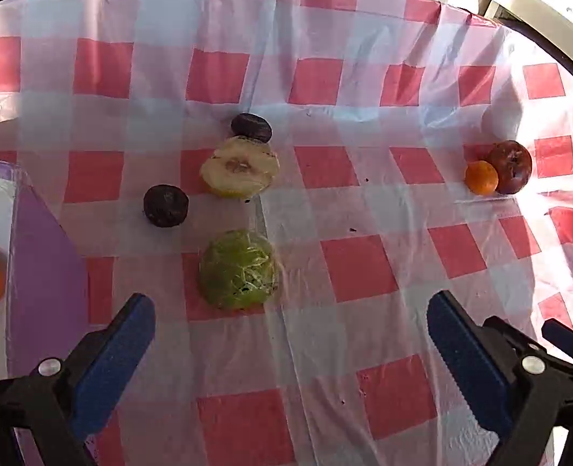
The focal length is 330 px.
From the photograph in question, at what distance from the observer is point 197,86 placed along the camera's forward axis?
28.6 cm

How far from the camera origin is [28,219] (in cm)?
12.9

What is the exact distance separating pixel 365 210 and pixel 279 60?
166mm

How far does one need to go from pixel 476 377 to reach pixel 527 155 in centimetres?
36.8

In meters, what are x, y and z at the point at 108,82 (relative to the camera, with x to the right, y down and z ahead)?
(-0.161, -0.131, 0.247)

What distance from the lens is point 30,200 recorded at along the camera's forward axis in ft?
0.436

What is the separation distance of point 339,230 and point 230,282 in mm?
114

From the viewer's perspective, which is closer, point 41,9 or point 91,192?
point 41,9

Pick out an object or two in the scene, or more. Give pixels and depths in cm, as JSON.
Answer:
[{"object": "pale cut fruit", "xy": [239, 174], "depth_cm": 26.6}, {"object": "green wrapped fruit", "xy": [239, 277], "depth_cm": 22.0}]

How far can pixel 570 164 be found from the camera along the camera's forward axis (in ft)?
0.978

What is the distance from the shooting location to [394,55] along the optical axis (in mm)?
316

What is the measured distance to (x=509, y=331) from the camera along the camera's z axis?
0.164m

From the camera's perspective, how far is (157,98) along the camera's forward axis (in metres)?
0.280

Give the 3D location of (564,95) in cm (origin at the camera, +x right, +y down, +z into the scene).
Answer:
(35.9, -16.8, 29.2)

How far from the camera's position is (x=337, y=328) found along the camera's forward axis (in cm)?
24.2

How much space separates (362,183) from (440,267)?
112 mm

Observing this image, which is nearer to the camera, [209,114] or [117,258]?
[117,258]

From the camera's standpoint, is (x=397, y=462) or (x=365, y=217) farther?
(x=365, y=217)
